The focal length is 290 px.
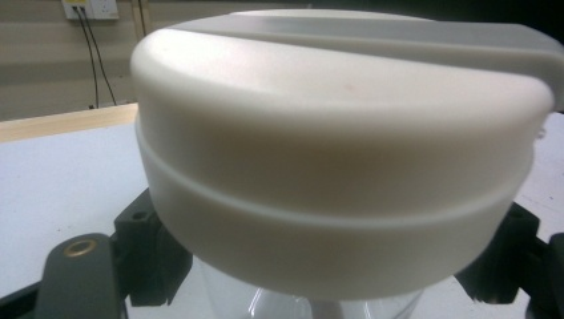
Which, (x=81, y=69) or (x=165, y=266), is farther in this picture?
(x=81, y=69)

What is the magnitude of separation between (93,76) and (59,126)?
104.1 centimetres

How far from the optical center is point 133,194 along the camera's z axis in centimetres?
22.4

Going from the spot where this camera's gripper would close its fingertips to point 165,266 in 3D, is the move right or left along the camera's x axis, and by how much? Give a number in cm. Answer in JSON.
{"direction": "left", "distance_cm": 3.9}

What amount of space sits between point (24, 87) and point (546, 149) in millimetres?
1483

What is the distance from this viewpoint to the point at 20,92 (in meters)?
1.06

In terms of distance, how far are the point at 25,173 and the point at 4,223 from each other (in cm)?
5.7

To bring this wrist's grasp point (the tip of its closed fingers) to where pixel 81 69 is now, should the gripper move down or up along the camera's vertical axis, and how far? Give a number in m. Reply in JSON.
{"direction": "up", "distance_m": 0.367}

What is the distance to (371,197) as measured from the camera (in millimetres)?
47

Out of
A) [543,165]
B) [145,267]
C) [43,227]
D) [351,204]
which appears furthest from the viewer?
[543,165]

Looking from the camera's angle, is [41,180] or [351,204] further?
[41,180]

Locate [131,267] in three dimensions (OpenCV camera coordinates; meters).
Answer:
(-0.036, 0.026, 0.068)

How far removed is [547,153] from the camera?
34.1cm

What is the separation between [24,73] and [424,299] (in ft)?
4.60

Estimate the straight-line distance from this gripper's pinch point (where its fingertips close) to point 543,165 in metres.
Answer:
0.35

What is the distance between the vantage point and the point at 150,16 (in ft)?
3.98

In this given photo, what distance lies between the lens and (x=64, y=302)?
4.8cm

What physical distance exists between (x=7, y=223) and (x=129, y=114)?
20.5 cm

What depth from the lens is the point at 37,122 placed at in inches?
13.18

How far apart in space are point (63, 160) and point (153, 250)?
0.24 meters

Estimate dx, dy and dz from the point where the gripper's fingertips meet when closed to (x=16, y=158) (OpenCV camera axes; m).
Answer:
(-0.237, -0.008, 0.132)

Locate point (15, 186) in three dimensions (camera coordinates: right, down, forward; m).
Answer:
(-0.204, 0.021, 0.219)

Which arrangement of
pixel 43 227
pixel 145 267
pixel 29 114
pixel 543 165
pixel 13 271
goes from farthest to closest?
pixel 29 114 > pixel 543 165 > pixel 43 227 > pixel 13 271 > pixel 145 267

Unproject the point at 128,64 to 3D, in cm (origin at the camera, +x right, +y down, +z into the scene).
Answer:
(-66.8, -41.5, 124.6)

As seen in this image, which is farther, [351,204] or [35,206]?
[35,206]

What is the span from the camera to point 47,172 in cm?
23.5

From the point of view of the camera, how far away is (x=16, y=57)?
100.8cm
